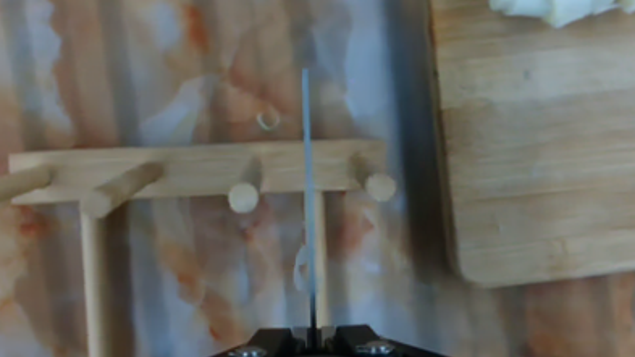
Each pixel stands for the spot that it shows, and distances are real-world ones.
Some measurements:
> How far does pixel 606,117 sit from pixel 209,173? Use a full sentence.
A straight line from pixel 209,173 to pixel 606,117 would be 17.1 centimetres long.
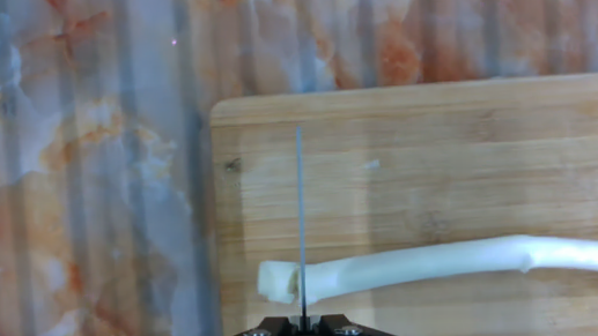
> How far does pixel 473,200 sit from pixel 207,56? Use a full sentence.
A straight line from pixel 207,56 to pixel 473,200 would be 19.7 centimetres long.
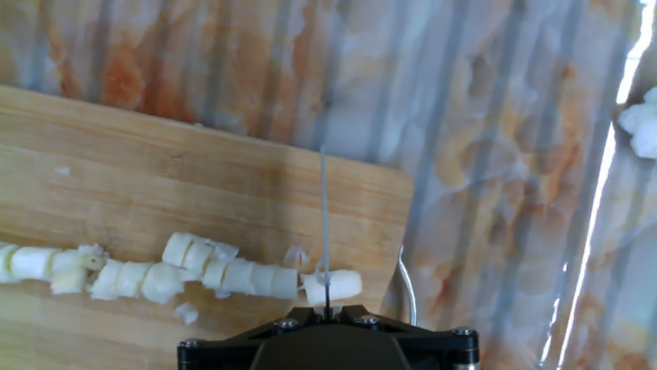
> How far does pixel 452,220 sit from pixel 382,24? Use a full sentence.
A straight line from pixel 382,24 to pixel 452,220 would be 15.1 centimetres long.
